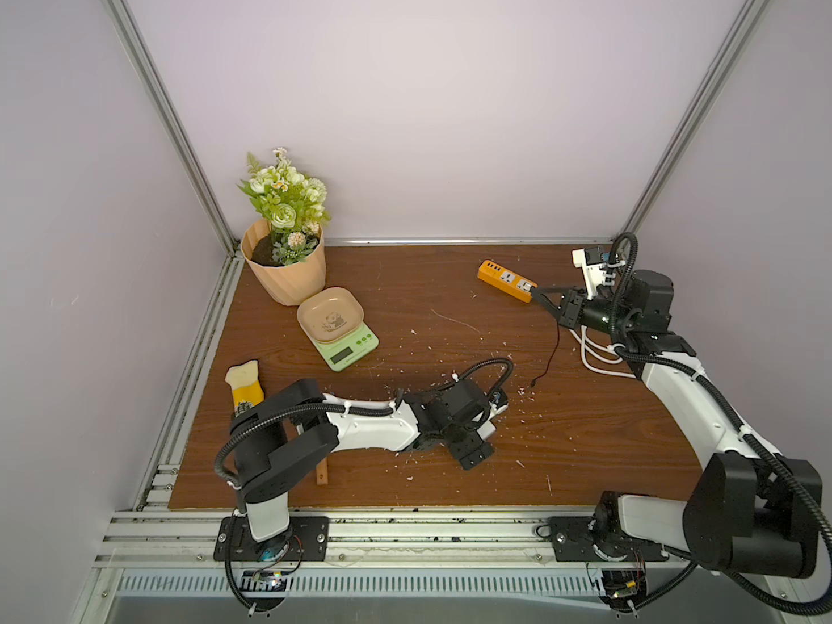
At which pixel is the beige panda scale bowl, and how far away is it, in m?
(330, 313), 1.029 m
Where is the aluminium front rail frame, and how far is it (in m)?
(359, 538), 0.766 m
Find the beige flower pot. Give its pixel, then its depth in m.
(304, 282), 0.992 m
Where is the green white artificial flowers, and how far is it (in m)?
(293, 204), 0.940 m
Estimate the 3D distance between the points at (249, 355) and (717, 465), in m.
0.913
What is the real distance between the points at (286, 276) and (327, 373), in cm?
24.6
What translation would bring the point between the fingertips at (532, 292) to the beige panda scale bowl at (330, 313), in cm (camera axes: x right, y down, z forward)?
-43.1, 6.1, 23.6
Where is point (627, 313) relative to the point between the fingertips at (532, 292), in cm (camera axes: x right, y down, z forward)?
9.8, 2.9, -15.5
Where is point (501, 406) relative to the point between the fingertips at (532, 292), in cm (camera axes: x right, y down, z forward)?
-6.5, 21.5, -2.0
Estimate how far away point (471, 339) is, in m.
1.027
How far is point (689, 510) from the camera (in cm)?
46.0
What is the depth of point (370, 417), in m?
0.548
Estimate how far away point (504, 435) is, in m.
0.873
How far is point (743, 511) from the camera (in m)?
0.408
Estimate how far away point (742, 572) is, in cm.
41.9
